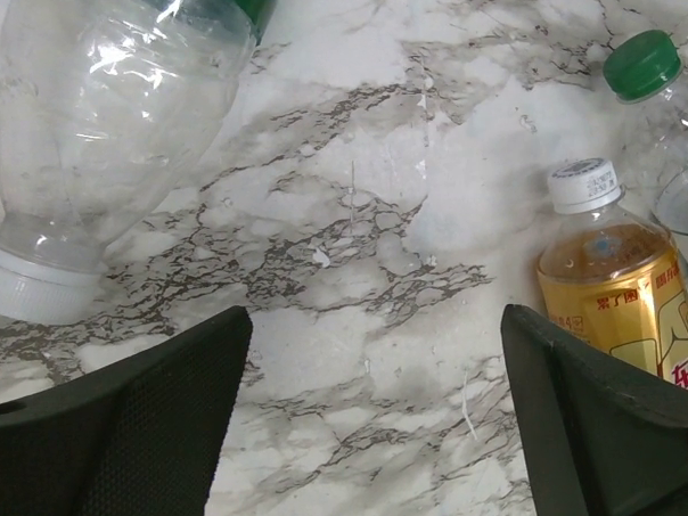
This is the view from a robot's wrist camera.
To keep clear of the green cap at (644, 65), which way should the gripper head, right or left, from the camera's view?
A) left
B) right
A) left
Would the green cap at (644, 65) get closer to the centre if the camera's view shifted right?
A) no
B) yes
B) yes
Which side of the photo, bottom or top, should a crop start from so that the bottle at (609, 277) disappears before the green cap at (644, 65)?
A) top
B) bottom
B) bottom
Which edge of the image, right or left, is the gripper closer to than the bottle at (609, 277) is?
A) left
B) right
A) left
